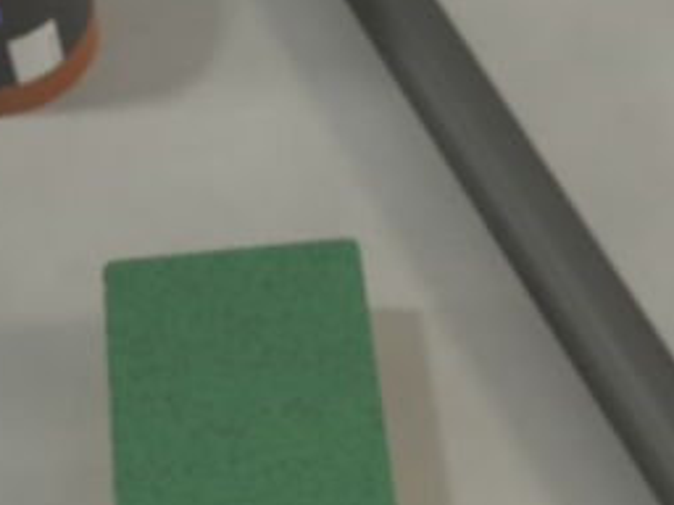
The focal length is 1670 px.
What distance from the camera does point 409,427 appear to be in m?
0.47

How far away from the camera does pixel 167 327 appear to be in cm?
43.8

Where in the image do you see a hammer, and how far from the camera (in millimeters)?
(648, 403), 443 millimeters

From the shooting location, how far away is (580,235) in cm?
47.0

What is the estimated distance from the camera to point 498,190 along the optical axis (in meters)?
0.48

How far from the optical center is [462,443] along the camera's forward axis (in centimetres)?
46.4

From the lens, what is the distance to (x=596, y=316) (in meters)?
0.46

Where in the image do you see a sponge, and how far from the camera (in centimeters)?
[251, 464], 41.8 centimeters

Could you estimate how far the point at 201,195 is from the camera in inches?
19.93
